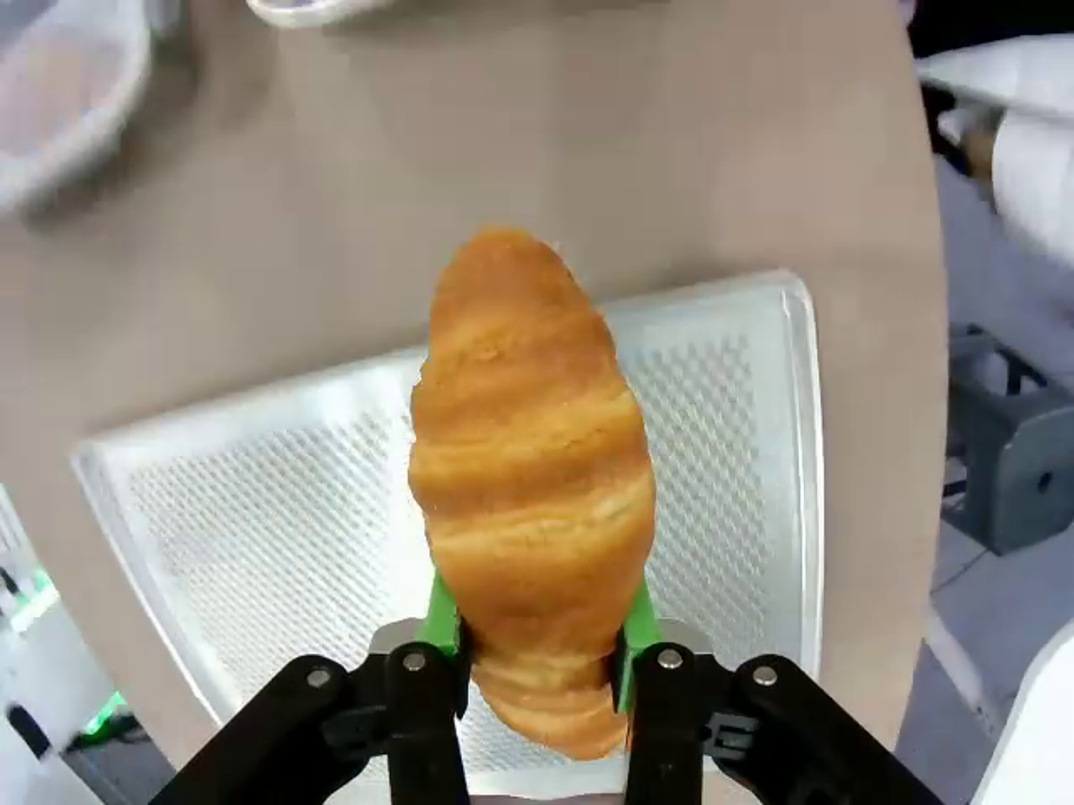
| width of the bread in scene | 0.05 m |
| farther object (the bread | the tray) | the tray |
